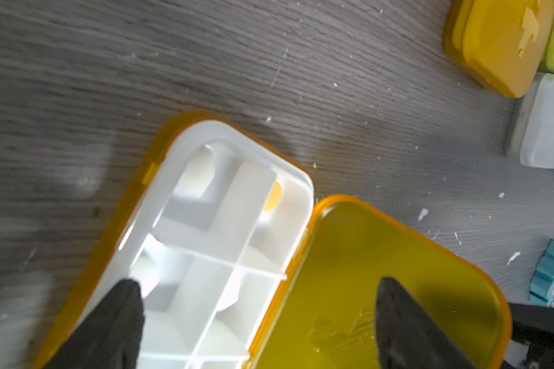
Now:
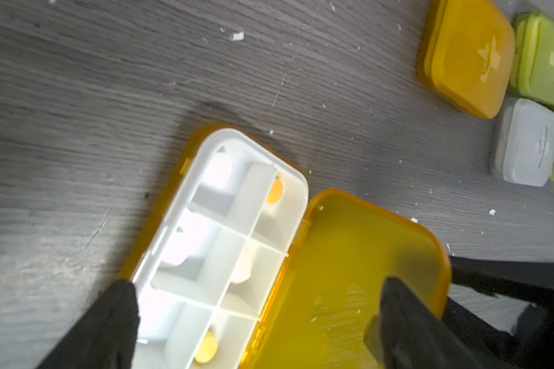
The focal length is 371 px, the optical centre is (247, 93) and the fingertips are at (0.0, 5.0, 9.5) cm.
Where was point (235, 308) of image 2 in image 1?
[217, 348]
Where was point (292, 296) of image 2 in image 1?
[287, 315]
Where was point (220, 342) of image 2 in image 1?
out of view
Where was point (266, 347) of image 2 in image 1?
out of view
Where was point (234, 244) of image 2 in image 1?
[218, 269]
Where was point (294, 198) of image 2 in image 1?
[295, 204]
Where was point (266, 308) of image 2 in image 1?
[256, 338]
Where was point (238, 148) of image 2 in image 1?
[223, 144]
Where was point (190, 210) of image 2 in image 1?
[158, 227]
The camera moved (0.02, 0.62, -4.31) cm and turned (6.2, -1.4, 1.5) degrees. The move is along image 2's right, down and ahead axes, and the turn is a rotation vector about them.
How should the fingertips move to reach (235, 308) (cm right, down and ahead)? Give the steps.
Same point in image 1: (217, 348)
Lens distortion: small
With the camera's turn undone = (217, 348) rotated by (-6.2, 1.4, -1.5) degrees = (232, 412)
Parallax in y = 412 − 308 = 104 px
Pixels from centre = 412 − 93 = 319 px
Depth = (focal length × move down − pixels from centre × move ahead) / parallax = (371 × 0.62 − 319 × (-4.31)) / 104 = (230.02 − (-1374.89)) / 104 = 1604.91 / 104 = 15.4 cm
Right of the camera ≈ -0.5 cm
Down from the camera ≈ 8.4 cm
Offset = (right, down, depth) − fingertips = (-0.5, 8.4, 15.4) − (0.0, 5.0, 9.5) = (-0.5, 3.4, 5.9) cm
Would the fingertips close on that exact spot? no
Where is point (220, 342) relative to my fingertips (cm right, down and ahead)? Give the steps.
Same point in image 1: out of view, so can't triangulate
Estimated depth ≈ 15.9 cm
Right of the camera ≈ -1.2 cm
Down from the camera ≈ 10.0 cm
Offset = (right, down, depth) − fingertips = (-1.2, 10.0, 15.9) − (0.0, 5.0, 9.5) = (-1.2, 5.0, 6.4) cm
Would the fingertips close on that exact spot? no
